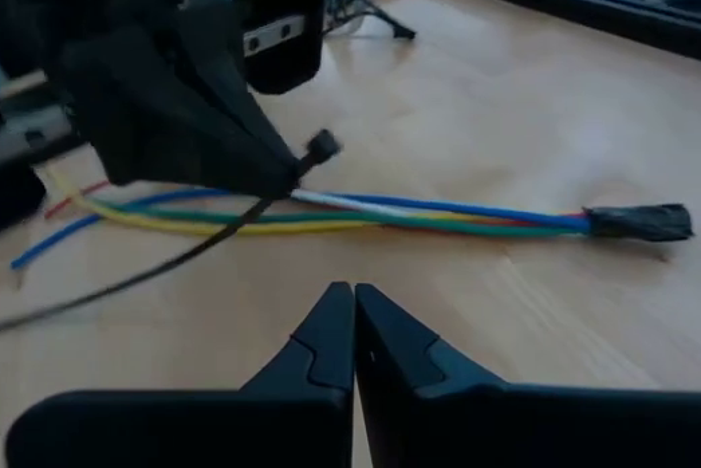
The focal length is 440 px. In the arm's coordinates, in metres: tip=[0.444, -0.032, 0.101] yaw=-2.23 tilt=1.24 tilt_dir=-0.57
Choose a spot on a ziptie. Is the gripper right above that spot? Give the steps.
Ziptie: pixel (133, 283)
Spot straight below the gripper: (396, 459)
Gap right in the picture ≈ -0.143 m
Gap up in the picture ≈ 0.112 m
Picture right, in the arm's axes = (cos(yaw), sin(yaw)) = (cos(-2.23), sin(-2.23)) = (-0.612, -0.790)
Picture up, in the arm's axes = (-sin(yaw), cos(yaw)) = (0.790, -0.612)
Move = gap right × picture right + gap up × picture up = -0.143 × (-0.612, -0.790) + 0.112 × (0.790, -0.612) = (0.176, 0.044) m
Target = tip + move = (0.444, -0.032) + (0.176, 0.044) = (0.620, 0.012) m
Distance to move = √(0.176² + 0.044²) = 0.181 m
Lined up (within 0.02 m)? 0.181 ≥ 0.02, so no
